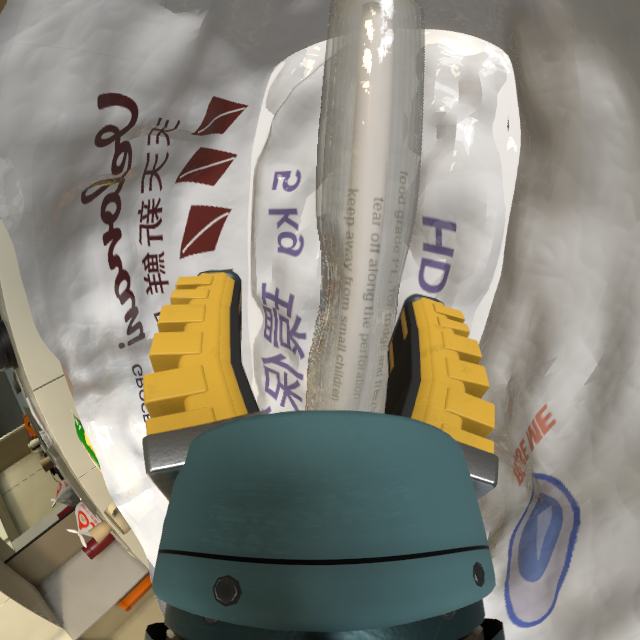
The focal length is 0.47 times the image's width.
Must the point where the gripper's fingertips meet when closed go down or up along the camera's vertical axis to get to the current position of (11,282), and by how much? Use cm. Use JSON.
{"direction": "up", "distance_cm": 10.5}

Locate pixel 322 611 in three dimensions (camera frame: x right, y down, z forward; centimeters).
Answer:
(0.0, 3.2, 2.2)

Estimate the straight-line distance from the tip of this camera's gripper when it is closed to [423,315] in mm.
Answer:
40

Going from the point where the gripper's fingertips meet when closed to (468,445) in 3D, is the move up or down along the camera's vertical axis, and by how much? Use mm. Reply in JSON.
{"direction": "down", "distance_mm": 26}

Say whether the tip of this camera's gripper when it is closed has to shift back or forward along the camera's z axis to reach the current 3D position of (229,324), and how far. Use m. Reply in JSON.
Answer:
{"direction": "back", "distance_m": 0.030}

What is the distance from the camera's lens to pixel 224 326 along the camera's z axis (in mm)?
86

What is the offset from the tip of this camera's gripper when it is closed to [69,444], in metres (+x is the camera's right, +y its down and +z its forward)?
(-0.868, 0.429, 0.604)

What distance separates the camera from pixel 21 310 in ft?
1.801

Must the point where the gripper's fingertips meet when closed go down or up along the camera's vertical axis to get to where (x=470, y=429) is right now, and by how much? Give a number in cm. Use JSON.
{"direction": "down", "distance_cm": 2.7}

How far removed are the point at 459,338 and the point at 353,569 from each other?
0.280ft

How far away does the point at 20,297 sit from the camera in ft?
1.774

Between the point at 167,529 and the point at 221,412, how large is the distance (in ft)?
0.094

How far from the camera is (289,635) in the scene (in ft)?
0.069

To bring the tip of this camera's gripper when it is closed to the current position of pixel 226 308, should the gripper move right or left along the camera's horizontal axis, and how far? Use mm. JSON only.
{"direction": "left", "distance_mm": 30}

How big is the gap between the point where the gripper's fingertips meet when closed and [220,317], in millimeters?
43

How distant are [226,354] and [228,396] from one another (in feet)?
0.050

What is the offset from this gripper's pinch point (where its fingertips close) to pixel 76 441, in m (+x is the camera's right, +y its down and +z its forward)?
(-0.856, 0.424, 0.632)

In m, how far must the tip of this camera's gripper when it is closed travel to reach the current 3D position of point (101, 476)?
1.279

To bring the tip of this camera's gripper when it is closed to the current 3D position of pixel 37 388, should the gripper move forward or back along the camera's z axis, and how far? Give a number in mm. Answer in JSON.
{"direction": "forward", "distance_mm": 501}

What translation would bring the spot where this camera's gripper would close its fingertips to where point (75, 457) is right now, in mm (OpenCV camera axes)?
(-873, 488, 623)
